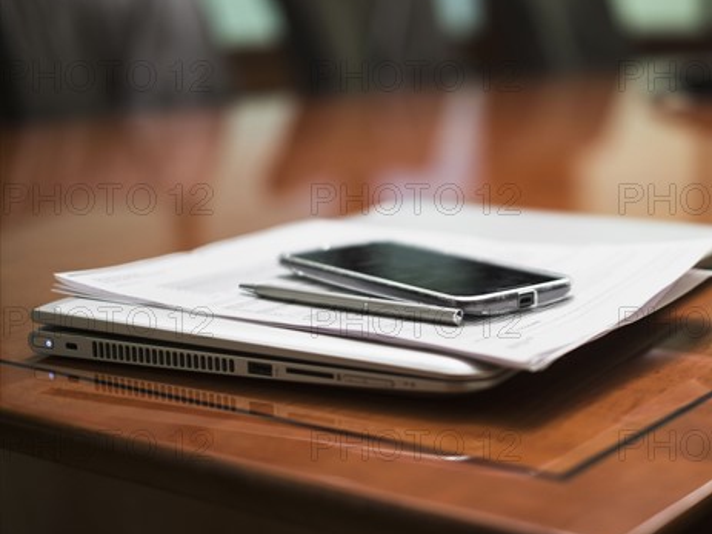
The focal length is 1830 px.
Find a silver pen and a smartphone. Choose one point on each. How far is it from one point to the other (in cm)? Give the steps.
Silver pen: at (359, 303), depth ≈ 85.6 cm
Smartphone: at (431, 276), depth ≈ 88.6 cm
Offset across the image ≈ 3.5 cm
Depth offset = 88.6 - 85.6 = 3.0 cm
Straight-line distance = √(offset across the image² + depth offset²) = √(3.5² + 3.0²) = 4.6 cm
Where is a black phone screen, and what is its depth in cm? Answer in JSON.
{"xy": [425, 270], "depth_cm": 90.1}
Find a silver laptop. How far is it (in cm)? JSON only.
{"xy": [319, 348], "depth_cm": 81.2}
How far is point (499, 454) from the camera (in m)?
0.75
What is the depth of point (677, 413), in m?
0.79
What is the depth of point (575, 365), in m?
0.84
